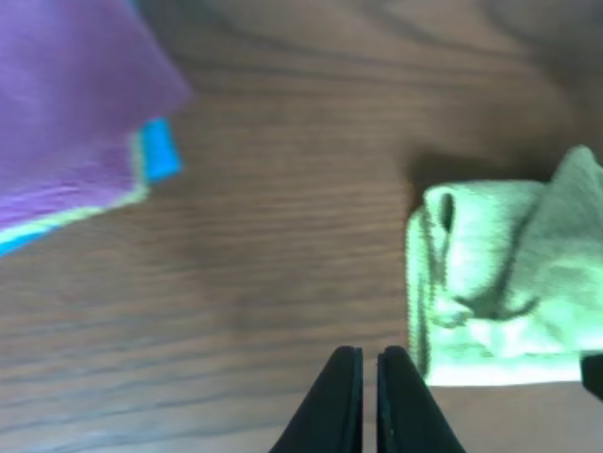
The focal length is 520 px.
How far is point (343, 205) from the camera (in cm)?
30.0
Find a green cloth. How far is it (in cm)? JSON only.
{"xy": [523, 296], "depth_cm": 27.4}
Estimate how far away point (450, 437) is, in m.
0.06
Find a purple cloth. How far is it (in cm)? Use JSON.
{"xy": [15, 74], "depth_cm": 15.7}
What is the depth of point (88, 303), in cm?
24.5
